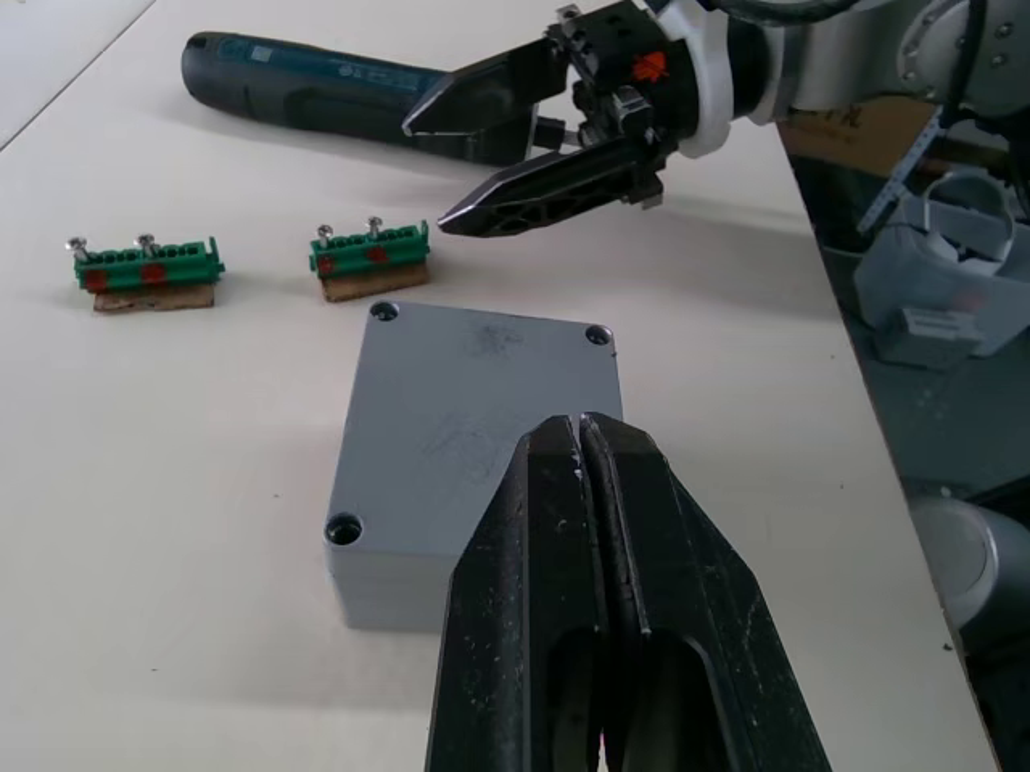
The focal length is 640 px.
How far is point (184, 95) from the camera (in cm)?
32.3
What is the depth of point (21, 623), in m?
0.17
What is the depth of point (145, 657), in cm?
16.7
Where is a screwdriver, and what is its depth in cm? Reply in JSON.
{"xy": [269, 81], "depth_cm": 29.2}
